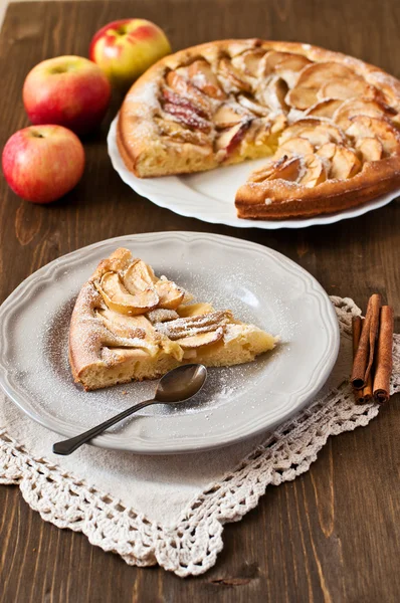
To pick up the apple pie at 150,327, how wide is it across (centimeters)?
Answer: about 8.0 centimeters
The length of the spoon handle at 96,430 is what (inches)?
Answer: about 2.9 inches
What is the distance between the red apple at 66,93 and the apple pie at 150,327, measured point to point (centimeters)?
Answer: about 36.7 centimeters
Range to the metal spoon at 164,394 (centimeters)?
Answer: about 78.4 centimeters
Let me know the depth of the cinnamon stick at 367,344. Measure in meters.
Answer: about 0.835 meters
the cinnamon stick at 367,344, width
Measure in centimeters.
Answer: about 1.2 centimeters
